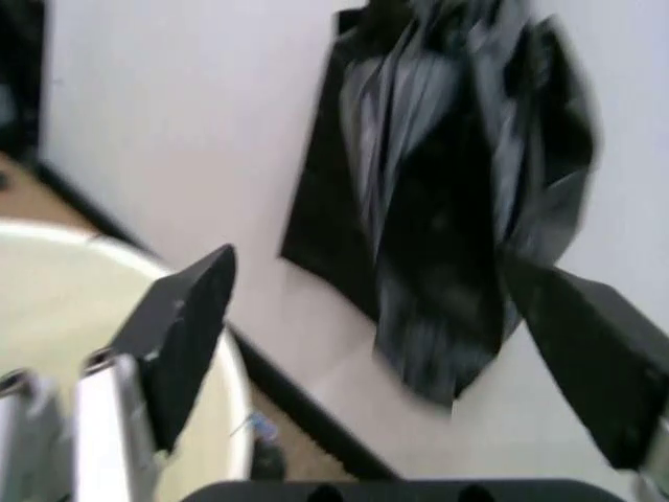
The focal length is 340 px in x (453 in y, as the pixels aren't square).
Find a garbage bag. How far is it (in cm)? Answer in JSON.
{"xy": [458, 120], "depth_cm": 36.9}
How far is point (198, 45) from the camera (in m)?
0.53
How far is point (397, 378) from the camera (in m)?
0.46
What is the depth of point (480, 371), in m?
0.41
